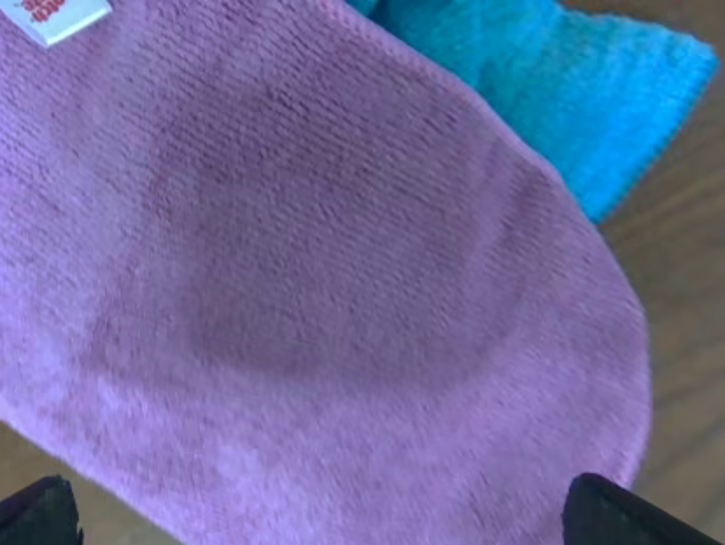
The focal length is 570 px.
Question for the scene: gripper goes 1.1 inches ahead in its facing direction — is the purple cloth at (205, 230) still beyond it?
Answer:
yes
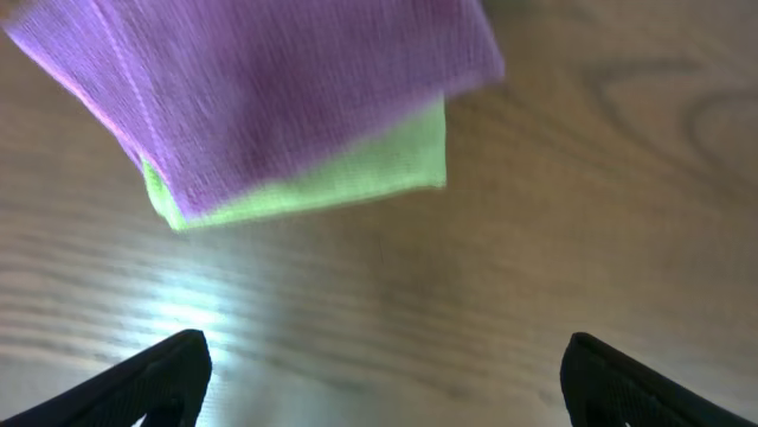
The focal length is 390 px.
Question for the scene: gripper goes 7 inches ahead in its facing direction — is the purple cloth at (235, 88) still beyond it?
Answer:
no
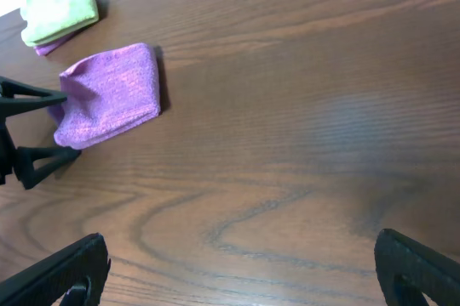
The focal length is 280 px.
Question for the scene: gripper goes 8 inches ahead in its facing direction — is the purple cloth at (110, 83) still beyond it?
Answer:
yes
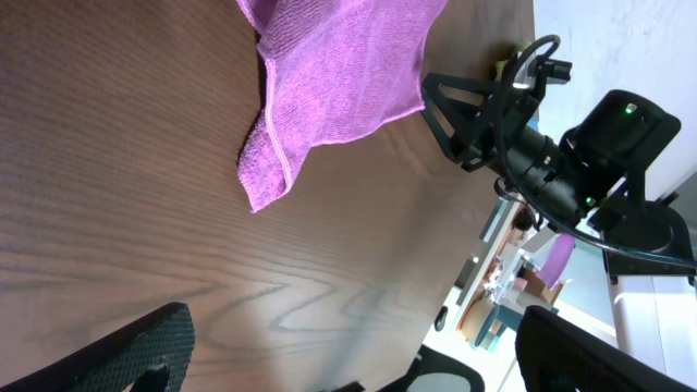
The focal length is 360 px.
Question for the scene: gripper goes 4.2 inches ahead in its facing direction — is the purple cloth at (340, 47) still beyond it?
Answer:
yes
